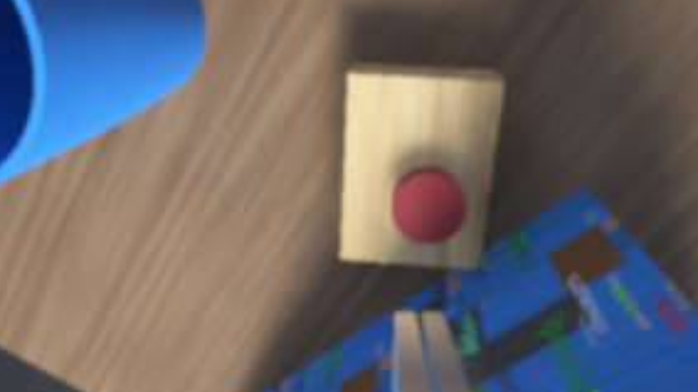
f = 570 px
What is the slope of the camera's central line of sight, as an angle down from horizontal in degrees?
70
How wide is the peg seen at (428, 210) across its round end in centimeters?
2
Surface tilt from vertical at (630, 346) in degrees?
0
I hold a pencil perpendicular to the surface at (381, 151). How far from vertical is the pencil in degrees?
0
